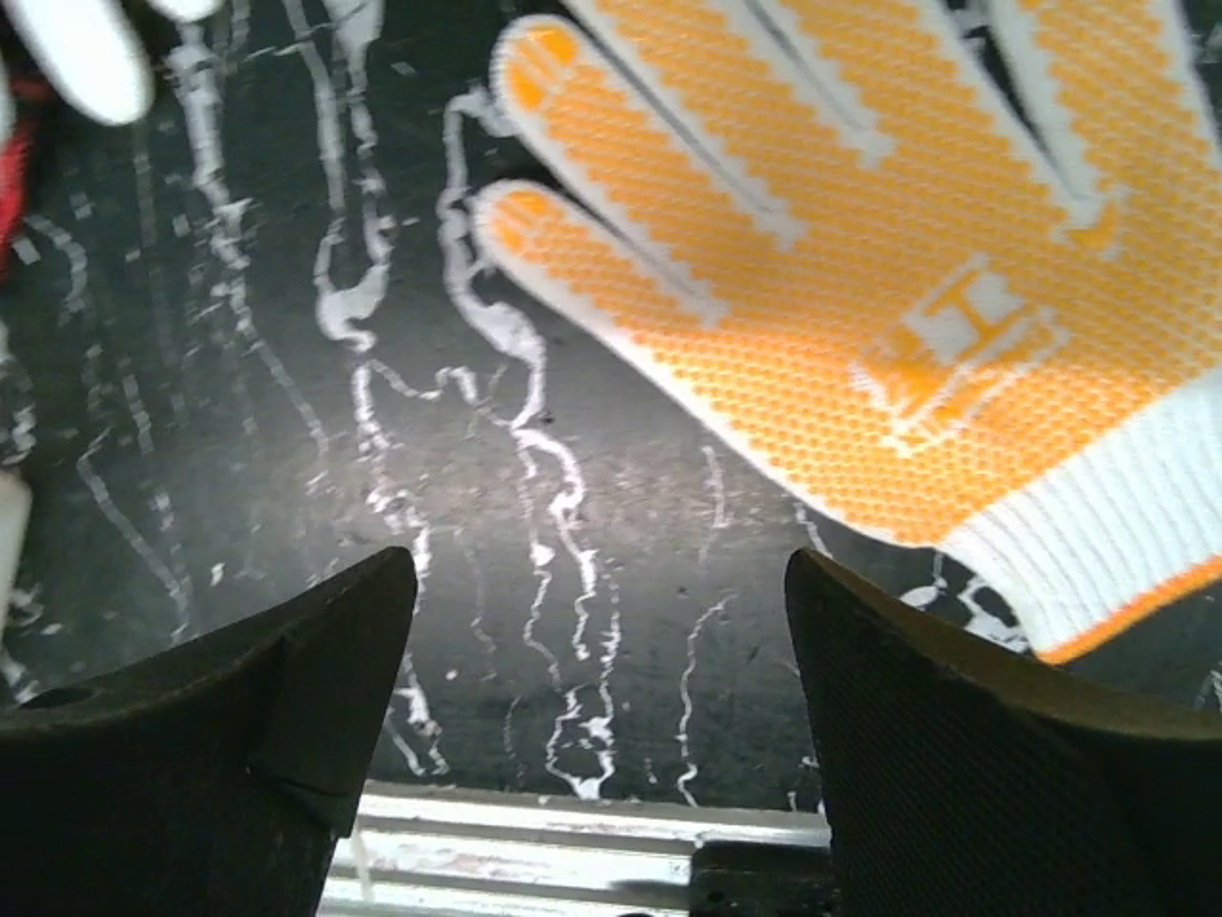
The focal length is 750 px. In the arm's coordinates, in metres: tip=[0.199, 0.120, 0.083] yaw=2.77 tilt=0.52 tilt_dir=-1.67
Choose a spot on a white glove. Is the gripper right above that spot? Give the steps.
White glove: at (83, 42)
Spot straight below the gripper: (641, 446)
Gap right in the picture ~ -0.136 m
Gap up in the picture ~ 0.103 m
Picture right, in the arm's axes = (cos(yaw), sin(yaw)) = (cos(2.77), sin(2.77)) = (-0.932, 0.363)
Picture up, in the arm's axes = (-sin(yaw), cos(yaw)) = (-0.363, -0.932)
Move = gap right * picture right + gap up * picture up = -0.136 * (-0.932, 0.363) + 0.103 * (-0.363, -0.932) = (0.089, -0.145) m
Goal = tip + move = (0.199, 0.120) + (0.089, -0.145) = (0.288, -0.025) m
Distance to move = sqrt(0.089**2 + (-0.145)**2) = 0.170 m
Lined up (within 0.02 m)? 0.170 >= 0.02, so no
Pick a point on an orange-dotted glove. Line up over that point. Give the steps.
Orange-dotted glove: at (940, 314)
Spot straight below the gripper: (641, 446)
Gap right in the picture ~ 0.075 m
Gap up in the picture ~ 0.042 m
Picture right, in the arm's axes = (cos(yaw), sin(yaw)) = (cos(2.77), sin(2.77)) = (-0.932, 0.363)
Picture up, in the arm's axes = (-sin(yaw), cos(yaw)) = (-0.363, -0.932)
Move = gap right * picture right + gap up * picture up = 0.075 * (-0.932, 0.363) + 0.042 * (-0.363, -0.932) = (-0.085, -0.012) m
Goal = tip + move = (0.199, 0.120) + (-0.085, -0.012) = (0.114, 0.108) m
Distance to move = sqrt((-0.085)**2 + (-0.012)**2) = 0.086 m
Lined up before moving (within 0.02 m)? 0.086 >= 0.02, so no
